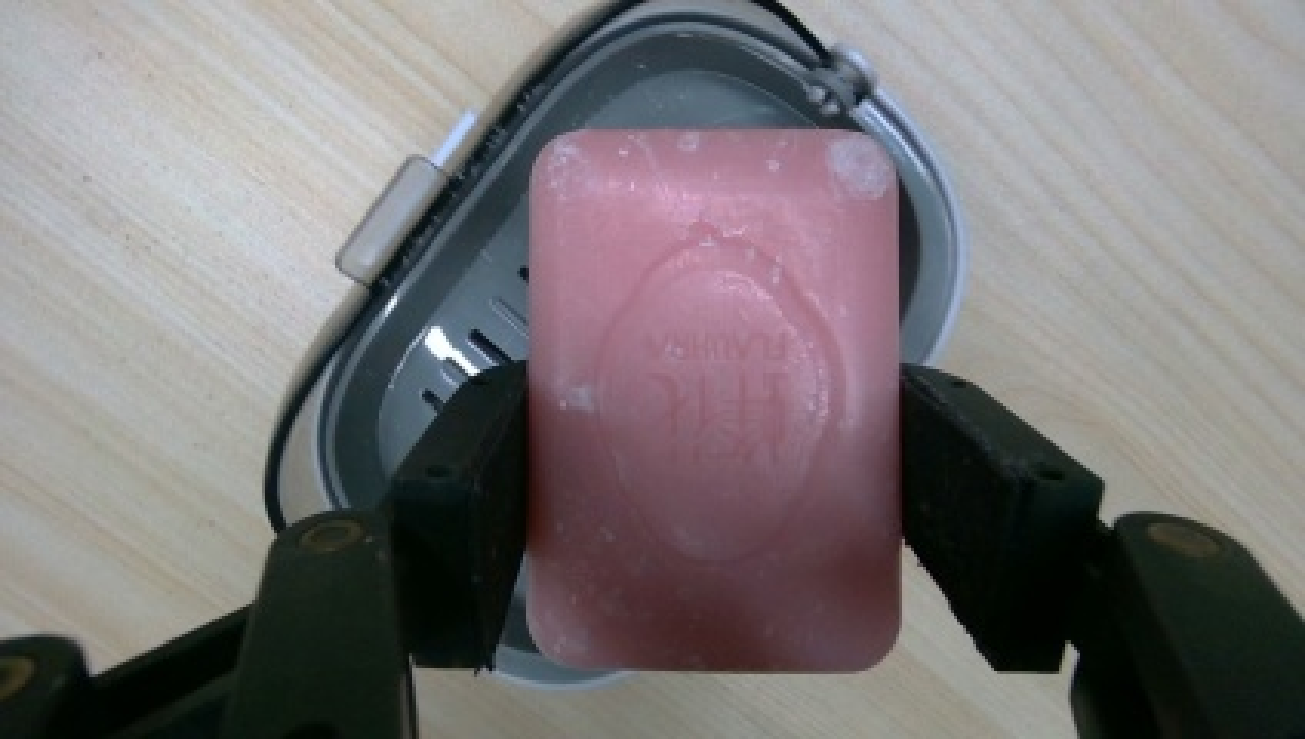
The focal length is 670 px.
[INFO] object length the pink soap bar: 7 cm
[INFO] required jaw opening for the pink soap bar: 5 cm
